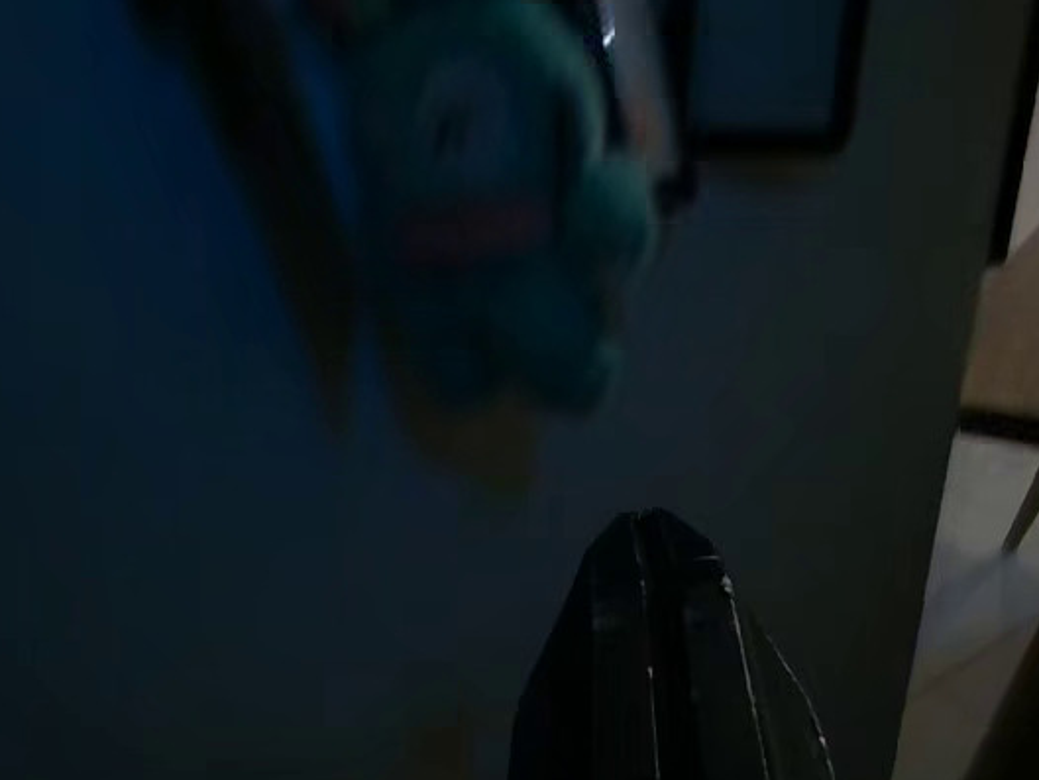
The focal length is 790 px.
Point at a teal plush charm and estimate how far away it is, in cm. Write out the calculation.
Location: (501, 219)
Edges: (364, 240), (646, 177)
Size in the image = √((646 − 364)² + (240 − 177)²) = 289 px
True size ≈ 6.7 cm
Distance from the camera = focal length × true size ÷ size in the image = 790 × 6.7 ÷ 289 = 18.3 cm
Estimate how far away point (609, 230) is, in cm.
17.0
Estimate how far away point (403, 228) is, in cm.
17.9
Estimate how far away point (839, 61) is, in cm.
25.7
